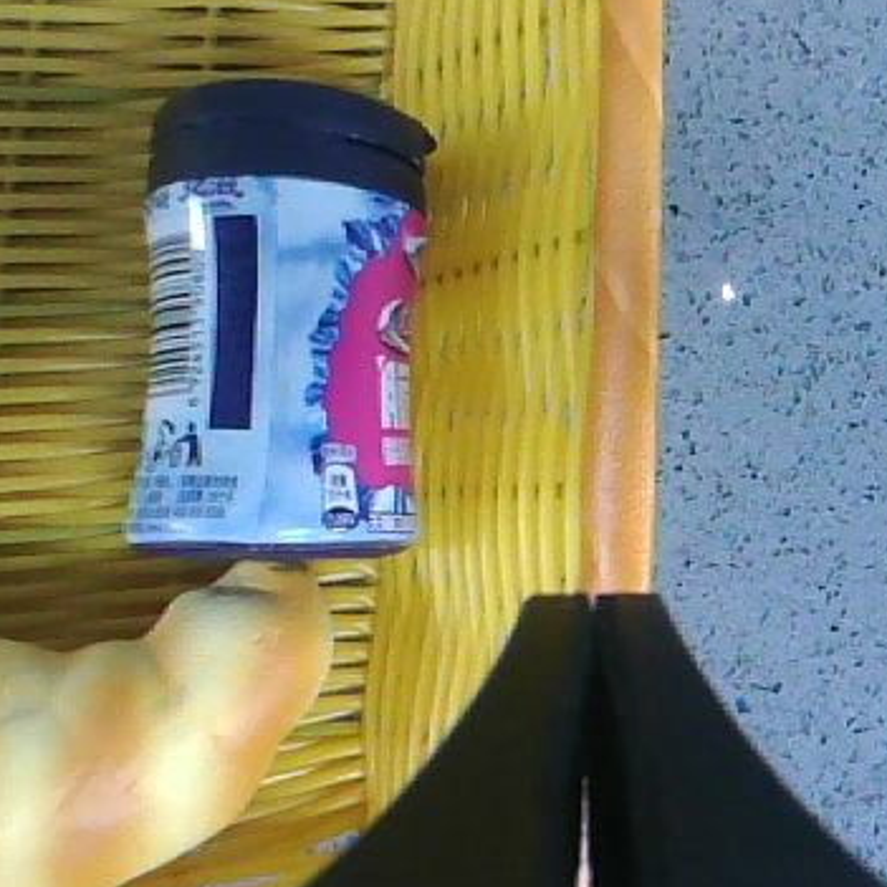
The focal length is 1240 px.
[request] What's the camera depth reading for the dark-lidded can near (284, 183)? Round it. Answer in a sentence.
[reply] Along the camera's viewing axis, the dark-lidded can near (284, 183) is 0.21 m out.
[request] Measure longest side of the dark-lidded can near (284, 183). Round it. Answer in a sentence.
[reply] The longest side of the dark-lidded can near (284, 183) is approximately 0.08 m.
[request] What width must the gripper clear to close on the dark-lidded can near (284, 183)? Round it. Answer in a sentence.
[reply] The width across the dark-lidded can near (284, 183) works out to 0.04 m.
